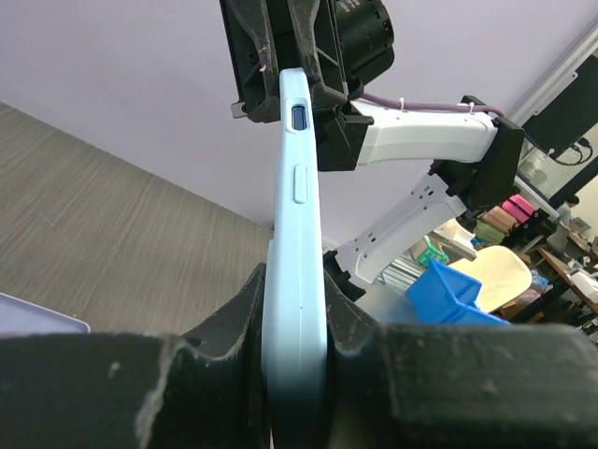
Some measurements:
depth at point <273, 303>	0.077 m
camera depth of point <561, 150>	0.858 m
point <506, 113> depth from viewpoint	0.757 m
